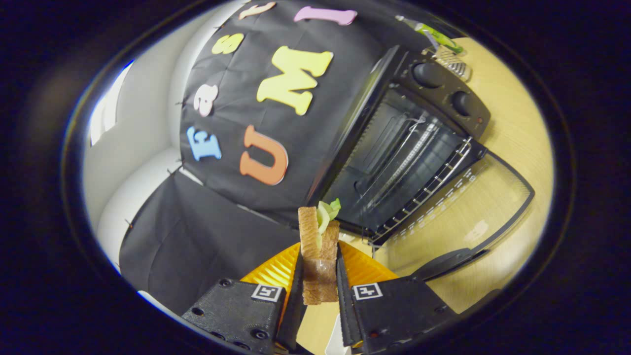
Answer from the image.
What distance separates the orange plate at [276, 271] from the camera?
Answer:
The orange plate at [276, 271] is at a depth of 3.5 in.
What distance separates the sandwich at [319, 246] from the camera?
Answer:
The sandwich at [319, 246] is at a depth of 4.6 in.
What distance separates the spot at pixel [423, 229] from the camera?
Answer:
The spot at pixel [423, 229] is at a depth of 8.8 in.
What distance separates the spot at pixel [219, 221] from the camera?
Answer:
The spot at pixel [219, 221] is at a depth of 32.5 in.
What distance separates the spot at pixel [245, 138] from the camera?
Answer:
The spot at pixel [245, 138] is at a depth of 30.7 in.
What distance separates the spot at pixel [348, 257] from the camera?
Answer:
The spot at pixel [348, 257] is at a depth of 4.3 in.
